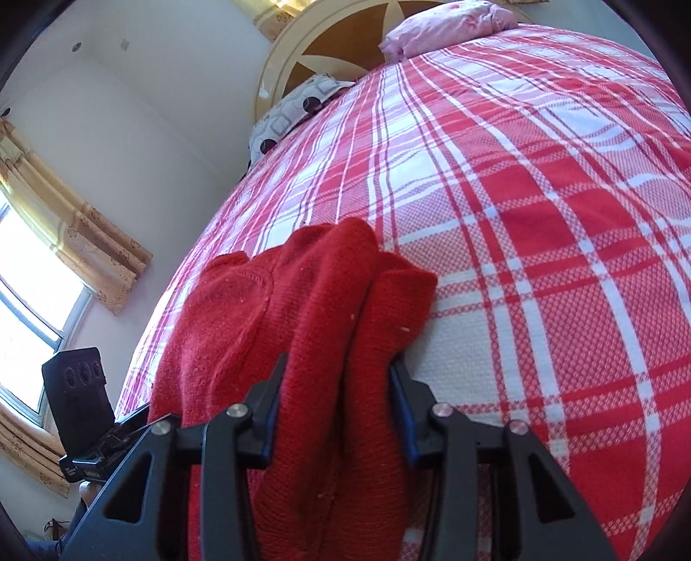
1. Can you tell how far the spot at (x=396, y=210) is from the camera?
17.6 cm
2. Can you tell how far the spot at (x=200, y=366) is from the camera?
13.9 cm
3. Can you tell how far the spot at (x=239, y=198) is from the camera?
72.5 cm
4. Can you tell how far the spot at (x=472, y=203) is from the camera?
13.3 cm
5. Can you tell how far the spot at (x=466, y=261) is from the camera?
11.8 cm
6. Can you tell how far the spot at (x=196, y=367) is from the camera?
14.0 cm
